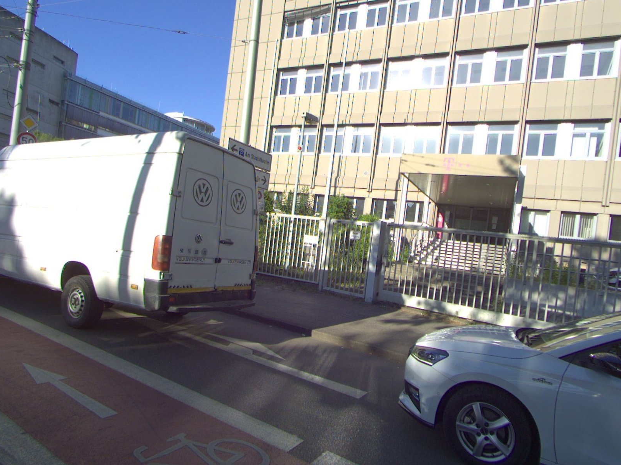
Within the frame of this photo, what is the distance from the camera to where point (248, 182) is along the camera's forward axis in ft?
19.0

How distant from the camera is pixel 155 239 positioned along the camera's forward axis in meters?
4.45

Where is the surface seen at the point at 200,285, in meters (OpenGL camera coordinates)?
(-1.41, -0.66, -4.94)

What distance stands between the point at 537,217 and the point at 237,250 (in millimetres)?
23496

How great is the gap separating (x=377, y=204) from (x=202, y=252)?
1003 inches

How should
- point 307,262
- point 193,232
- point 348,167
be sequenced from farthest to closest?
point 348,167
point 307,262
point 193,232

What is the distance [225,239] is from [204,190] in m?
0.72

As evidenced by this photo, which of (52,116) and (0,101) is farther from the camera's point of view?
(52,116)

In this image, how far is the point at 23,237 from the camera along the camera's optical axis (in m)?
5.81

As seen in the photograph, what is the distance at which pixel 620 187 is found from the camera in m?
21.4

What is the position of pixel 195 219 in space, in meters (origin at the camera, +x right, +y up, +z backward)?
(-1.44, 0.16, -4.83)

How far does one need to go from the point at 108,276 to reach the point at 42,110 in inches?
2626

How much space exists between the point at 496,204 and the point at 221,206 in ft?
70.0

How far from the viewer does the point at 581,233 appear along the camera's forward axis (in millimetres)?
22389

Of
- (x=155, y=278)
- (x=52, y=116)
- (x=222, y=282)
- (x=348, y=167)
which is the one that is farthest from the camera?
(x=52, y=116)

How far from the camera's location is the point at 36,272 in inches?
221

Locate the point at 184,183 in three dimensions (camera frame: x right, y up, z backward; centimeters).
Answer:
(-154, 58, -469)

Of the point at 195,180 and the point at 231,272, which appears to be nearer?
the point at 195,180

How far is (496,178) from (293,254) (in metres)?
9.28

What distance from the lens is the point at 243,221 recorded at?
566cm

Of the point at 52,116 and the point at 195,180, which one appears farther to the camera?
the point at 52,116

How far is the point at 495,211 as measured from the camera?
24512mm

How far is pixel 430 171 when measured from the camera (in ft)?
53.6
